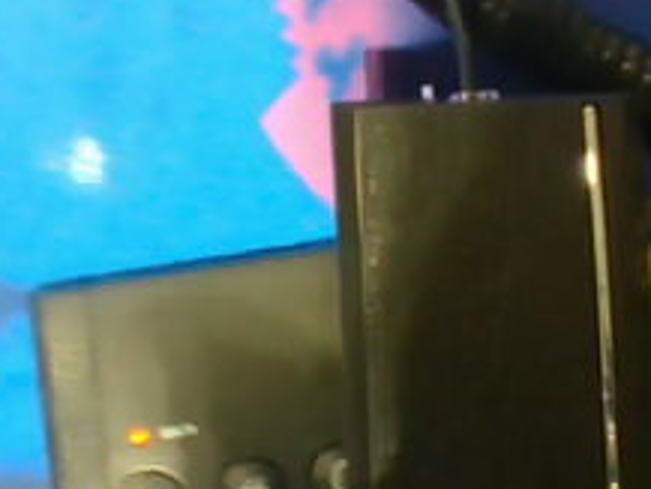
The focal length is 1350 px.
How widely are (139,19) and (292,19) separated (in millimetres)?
31

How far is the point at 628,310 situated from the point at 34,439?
0.152 m

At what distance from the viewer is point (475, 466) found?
17.7cm

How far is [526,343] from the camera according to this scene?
178 mm

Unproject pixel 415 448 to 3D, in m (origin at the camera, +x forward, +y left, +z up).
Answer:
(0.179, -0.012, -0.027)

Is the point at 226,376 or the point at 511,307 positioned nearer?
the point at 511,307

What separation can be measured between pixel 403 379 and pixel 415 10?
0.399 ft

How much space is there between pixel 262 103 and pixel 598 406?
0.127 m

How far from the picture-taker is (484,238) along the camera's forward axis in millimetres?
181

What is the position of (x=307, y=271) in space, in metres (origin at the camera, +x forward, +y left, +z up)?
(0.271, 0.004, -0.005)

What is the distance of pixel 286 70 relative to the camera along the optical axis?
282 mm

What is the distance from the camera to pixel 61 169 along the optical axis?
0.921ft

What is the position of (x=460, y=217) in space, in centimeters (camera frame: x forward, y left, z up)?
(18.1, -1.8, 0.3)

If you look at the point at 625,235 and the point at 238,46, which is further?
the point at 238,46

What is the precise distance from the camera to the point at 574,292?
178 millimetres

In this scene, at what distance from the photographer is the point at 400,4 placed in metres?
0.282

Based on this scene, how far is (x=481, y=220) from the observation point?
0.181 m

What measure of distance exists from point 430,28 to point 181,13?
0.166 ft

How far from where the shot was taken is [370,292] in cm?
18.2

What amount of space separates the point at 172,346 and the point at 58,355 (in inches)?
0.90
